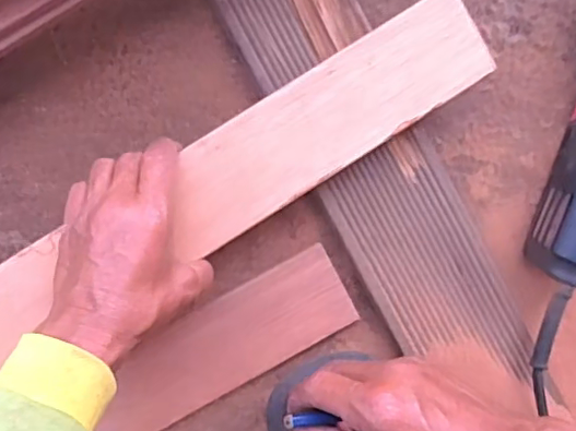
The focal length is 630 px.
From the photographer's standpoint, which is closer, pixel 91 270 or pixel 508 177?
pixel 91 270

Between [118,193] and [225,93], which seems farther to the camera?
[225,93]

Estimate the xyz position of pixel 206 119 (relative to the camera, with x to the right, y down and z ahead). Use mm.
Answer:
(-61, -70, 463)

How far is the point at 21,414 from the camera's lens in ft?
0.92

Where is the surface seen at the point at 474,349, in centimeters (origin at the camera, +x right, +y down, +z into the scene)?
(13.7, 10.0, 47.6)

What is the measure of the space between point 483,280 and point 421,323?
0.06 metres

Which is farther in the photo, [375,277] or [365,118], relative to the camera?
[375,277]

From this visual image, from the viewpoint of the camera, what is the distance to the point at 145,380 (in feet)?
1.46

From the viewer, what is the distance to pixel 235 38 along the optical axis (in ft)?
1.47

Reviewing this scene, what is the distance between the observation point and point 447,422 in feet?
1.01

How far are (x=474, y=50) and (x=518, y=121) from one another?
9.2 cm

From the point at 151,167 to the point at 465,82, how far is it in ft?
0.72

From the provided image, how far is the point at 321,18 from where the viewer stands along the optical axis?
46.2cm

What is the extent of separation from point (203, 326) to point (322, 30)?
228 millimetres

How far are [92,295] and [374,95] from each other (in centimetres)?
22.0

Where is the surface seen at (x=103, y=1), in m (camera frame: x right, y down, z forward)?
(-0.131, -0.151, 0.448)

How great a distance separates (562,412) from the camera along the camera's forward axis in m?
0.49

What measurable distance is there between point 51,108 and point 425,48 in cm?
25.8

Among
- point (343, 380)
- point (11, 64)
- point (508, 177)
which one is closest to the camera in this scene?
point (343, 380)

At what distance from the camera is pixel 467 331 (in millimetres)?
476

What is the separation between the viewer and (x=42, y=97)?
1.449 ft

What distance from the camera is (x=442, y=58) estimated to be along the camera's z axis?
43.5 cm

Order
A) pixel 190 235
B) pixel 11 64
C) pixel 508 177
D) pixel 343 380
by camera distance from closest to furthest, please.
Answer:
pixel 343 380
pixel 190 235
pixel 11 64
pixel 508 177
